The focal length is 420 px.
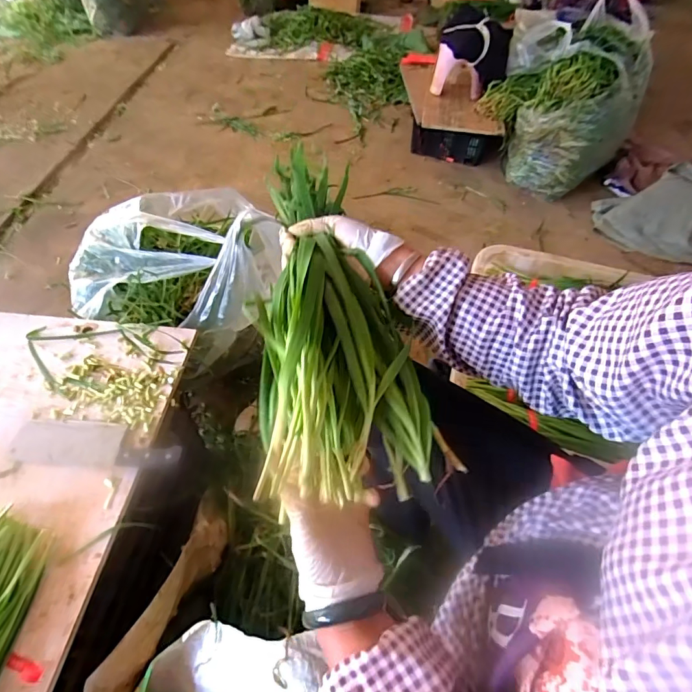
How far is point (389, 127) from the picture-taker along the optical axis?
7.748 ft

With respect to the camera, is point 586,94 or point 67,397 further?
point 586,94

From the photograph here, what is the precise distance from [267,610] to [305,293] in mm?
536

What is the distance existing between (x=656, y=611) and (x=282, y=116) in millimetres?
2593

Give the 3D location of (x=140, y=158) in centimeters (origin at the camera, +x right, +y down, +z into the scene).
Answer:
(-96.6, -88.6, 190.5)

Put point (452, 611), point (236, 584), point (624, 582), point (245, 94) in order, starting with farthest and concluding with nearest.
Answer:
point (245, 94)
point (236, 584)
point (452, 611)
point (624, 582)

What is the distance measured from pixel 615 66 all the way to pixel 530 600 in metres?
2.11

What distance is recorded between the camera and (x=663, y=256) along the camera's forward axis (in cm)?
166.5

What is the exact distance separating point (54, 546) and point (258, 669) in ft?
1.01

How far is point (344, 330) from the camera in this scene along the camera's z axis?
0.40 metres

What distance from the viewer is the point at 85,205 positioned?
161.1 centimetres

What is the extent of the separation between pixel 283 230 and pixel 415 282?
7.23 inches

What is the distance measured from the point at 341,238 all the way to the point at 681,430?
351mm

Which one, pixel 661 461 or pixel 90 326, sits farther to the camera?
pixel 90 326

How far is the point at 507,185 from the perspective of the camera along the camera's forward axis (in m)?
1.95

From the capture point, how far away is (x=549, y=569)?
1.199ft

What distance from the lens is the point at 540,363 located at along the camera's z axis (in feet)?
1.39

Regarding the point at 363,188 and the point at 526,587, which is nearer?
the point at 526,587

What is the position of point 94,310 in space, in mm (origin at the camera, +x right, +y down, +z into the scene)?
(-515, -76, 839)

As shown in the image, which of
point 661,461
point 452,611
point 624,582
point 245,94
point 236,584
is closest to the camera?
point 624,582

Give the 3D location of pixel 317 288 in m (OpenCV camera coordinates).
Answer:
(-0.029, -0.060, 0.419)

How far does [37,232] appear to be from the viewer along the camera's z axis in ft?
4.94

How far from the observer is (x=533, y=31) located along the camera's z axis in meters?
1.75
